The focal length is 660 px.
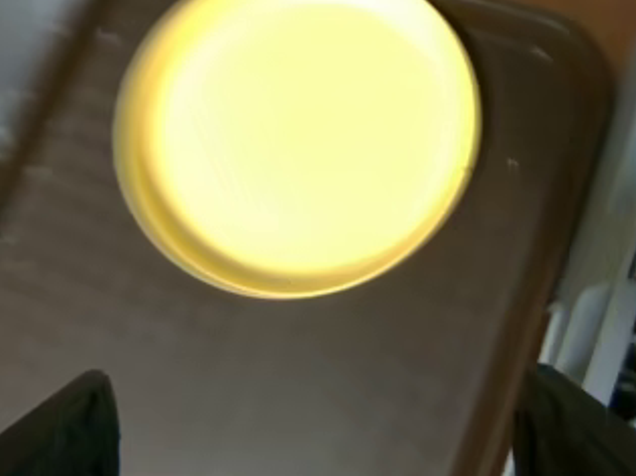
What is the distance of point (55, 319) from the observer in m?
0.352

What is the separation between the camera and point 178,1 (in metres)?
0.382

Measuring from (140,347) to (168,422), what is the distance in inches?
1.59

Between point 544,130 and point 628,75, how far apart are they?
4.9cm

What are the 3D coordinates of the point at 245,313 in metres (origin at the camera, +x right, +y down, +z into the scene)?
(-0.037, 0.038, 0.337)

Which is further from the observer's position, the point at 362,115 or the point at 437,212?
the point at 362,115

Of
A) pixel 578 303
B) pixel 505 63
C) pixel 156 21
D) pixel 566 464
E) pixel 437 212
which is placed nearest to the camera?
pixel 566 464

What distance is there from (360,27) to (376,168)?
8.1cm

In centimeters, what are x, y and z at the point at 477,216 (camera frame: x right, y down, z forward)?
(8.0, -1.1, 32.9)

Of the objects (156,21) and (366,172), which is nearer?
(366,172)

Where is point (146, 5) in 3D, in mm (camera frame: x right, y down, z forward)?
(-104, -141, 385)

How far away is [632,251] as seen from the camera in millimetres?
222

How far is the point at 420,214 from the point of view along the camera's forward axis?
324mm

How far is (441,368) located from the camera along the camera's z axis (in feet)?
1.040

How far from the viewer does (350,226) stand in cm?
33.4

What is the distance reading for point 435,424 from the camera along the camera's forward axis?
1.026ft

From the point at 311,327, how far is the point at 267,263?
3.9 centimetres

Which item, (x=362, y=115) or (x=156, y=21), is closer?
(x=362, y=115)

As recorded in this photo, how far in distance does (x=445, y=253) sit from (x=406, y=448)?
0.094 m

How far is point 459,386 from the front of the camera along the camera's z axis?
0.314 meters

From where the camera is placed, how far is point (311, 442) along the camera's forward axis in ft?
1.049

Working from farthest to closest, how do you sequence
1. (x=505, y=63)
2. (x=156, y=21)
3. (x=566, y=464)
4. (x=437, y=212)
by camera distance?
(x=156, y=21) > (x=505, y=63) > (x=437, y=212) > (x=566, y=464)

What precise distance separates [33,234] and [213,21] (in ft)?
0.515
